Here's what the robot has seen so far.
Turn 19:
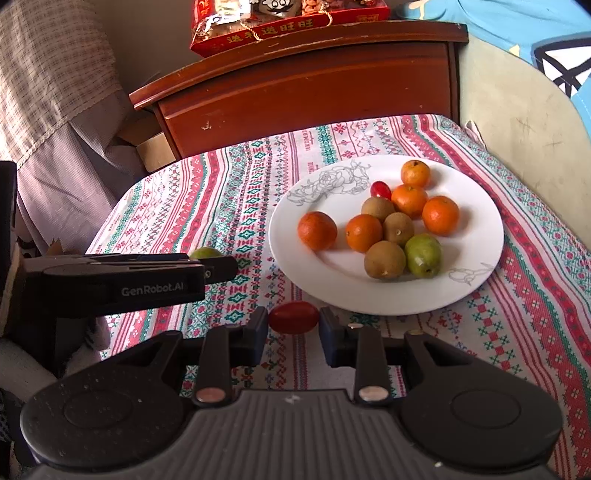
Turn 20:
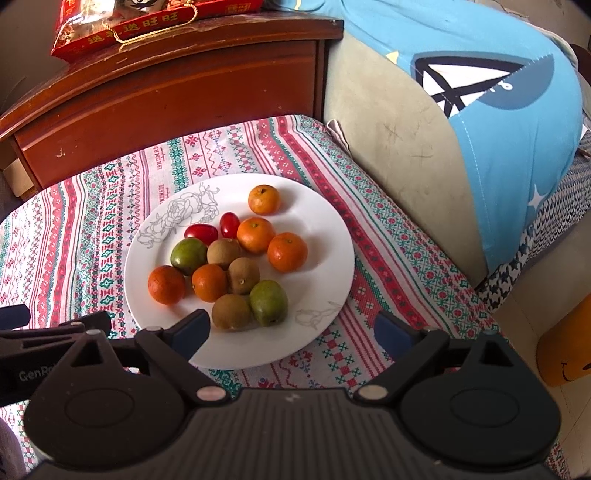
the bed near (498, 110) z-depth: 14.4 cm
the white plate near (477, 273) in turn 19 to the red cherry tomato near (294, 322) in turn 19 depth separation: 2.9 cm
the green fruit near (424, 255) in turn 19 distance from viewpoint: 16.6 cm
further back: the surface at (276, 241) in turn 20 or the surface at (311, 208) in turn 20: the surface at (311, 208) in turn 20
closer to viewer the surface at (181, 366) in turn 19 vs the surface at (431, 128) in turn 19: the surface at (181, 366) in turn 19
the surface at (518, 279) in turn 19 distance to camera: 15.4 cm
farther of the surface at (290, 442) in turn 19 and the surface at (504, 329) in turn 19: the surface at (504, 329) in turn 19
